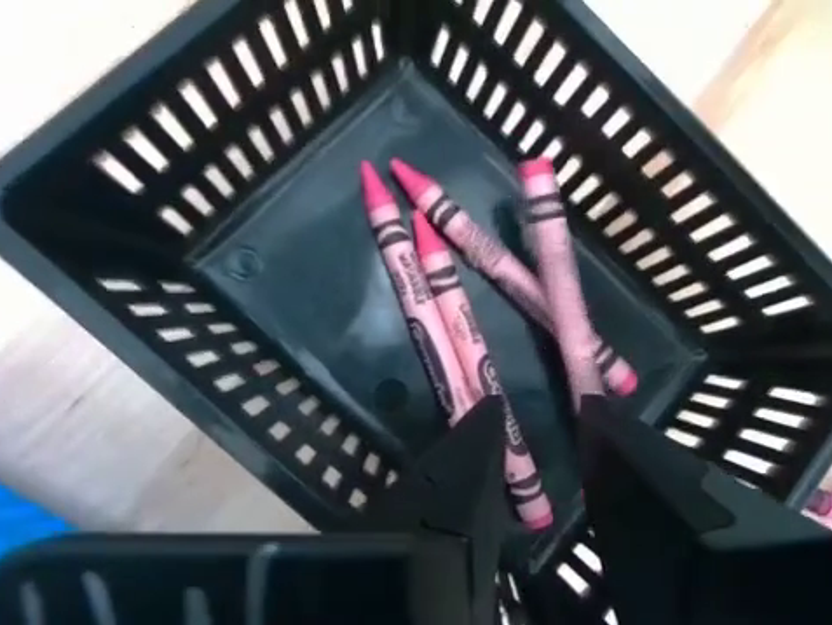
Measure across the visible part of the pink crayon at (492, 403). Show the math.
Physical size ≈ 9.2 cm
Edges: (417, 211), (541, 528)
Size in pixels = sqrt((541 - 417)^2 + (528 - 211)^2) = 340 px
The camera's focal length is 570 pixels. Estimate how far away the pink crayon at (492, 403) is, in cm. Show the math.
Depth = focal length * physical size / size in pixels = 570 * 9.2 / 340 = 15.4 cm
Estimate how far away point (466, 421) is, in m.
0.09
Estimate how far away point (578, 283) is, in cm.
15.5
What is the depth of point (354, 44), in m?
0.14
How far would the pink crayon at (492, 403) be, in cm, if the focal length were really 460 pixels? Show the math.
Depth = focal length * physical size / size in pixels = 460 * 9.2 / 340 = 12.4 cm
